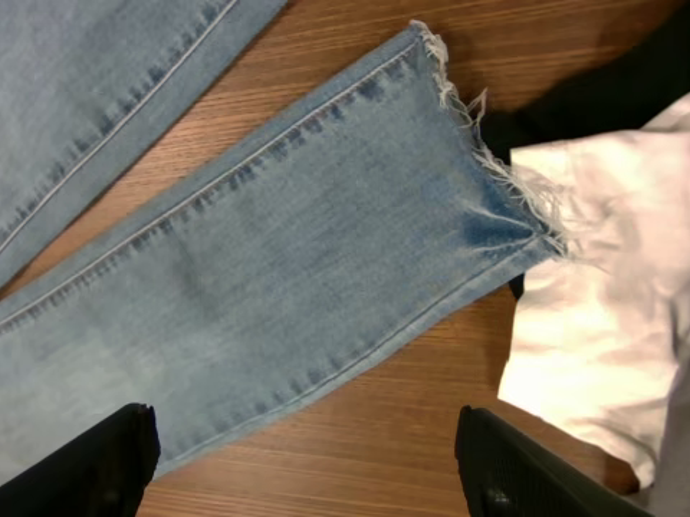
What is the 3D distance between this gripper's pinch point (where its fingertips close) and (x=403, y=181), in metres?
0.173

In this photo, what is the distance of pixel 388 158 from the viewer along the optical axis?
24.5cm

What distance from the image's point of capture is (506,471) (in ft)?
0.247

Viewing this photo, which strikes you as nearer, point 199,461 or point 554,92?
point 554,92

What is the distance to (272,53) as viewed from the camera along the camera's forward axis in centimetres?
24.0

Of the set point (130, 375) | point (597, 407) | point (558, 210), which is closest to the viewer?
point (558, 210)

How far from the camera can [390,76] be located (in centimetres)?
23.3

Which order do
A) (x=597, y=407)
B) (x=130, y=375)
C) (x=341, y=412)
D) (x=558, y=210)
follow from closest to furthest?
(x=558, y=210) → (x=597, y=407) → (x=341, y=412) → (x=130, y=375)

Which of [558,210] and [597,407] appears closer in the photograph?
[558,210]

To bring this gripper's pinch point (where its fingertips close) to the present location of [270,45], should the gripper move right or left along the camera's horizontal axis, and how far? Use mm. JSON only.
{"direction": "left", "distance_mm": 31}

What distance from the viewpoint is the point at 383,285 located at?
0.265 m

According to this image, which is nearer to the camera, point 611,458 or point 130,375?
point 611,458

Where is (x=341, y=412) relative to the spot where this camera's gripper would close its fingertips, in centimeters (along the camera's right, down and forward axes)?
(0.5, 6.3, 20.1)

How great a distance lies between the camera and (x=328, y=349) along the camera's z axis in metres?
0.285

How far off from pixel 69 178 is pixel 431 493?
30.7 cm

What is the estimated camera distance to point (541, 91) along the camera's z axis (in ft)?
0.731

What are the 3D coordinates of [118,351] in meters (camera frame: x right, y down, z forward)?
(-0.161, 0.066, 0.319)

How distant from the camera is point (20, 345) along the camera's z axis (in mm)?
337

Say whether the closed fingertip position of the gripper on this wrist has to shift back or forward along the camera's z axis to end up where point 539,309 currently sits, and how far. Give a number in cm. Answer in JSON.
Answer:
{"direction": "forward", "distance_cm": 13.8}

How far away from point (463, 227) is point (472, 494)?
0.566 feet

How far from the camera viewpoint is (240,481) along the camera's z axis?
1.085ft

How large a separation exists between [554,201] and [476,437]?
0.518 feet

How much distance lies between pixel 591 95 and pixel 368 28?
10.6 cm

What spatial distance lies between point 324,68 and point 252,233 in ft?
0.327

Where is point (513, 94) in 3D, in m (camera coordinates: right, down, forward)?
(0.079, -0.077, 0.225)

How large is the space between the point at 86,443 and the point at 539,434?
265 mm

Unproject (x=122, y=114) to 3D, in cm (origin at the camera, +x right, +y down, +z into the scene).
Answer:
(-13.2, -8.6, 26.6)
